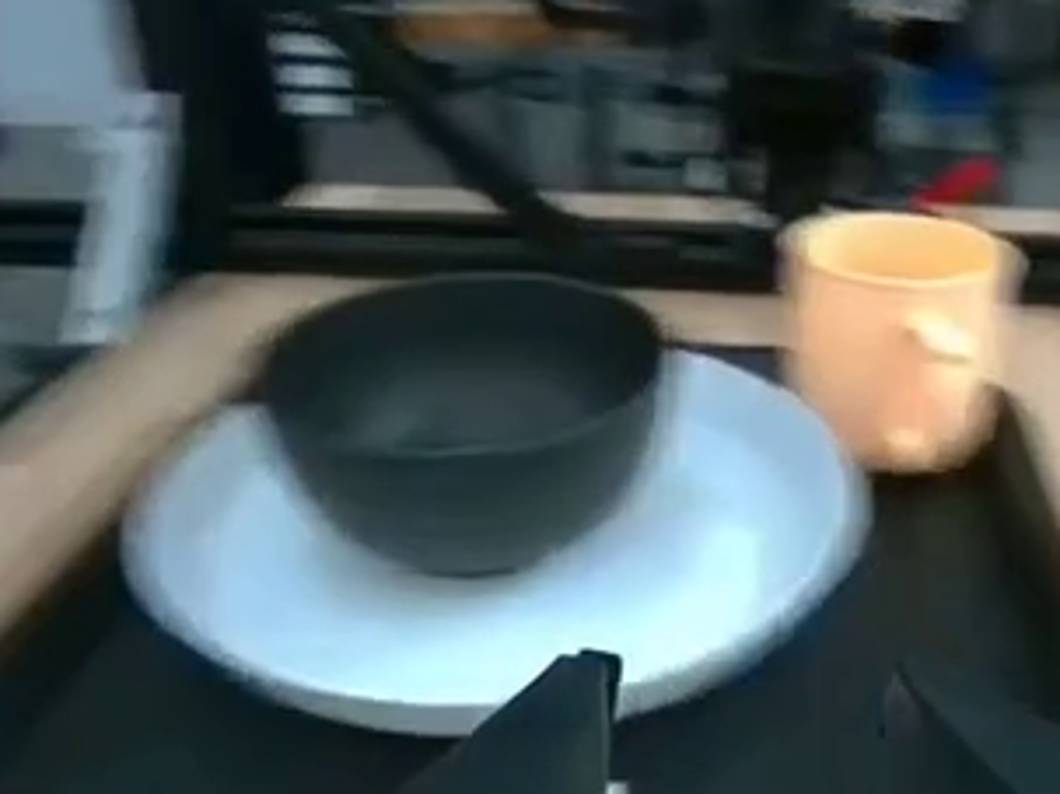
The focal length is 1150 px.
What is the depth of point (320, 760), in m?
0.336
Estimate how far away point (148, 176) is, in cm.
62.8
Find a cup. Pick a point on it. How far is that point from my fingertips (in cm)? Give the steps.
Where the fingertips would meet: at (774, 725), depth ≈ 10.9 cm
Cup: at (897, 327), depth ≈ 42.9 cm
Ahead = object depth - fingertip depth = 42.9 - 10.9 = 32.0 cm
Right of the fingertips ≈ 7.7 cm
Down from the fingertips ≈ -9.5 cm
Total distance = sqrt(ahead^2 + right^2 + down^2) = sqrt(32.0^2 + 7.7^2 + (-9.5)^2) = 34.3 cm
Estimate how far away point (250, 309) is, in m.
0.632
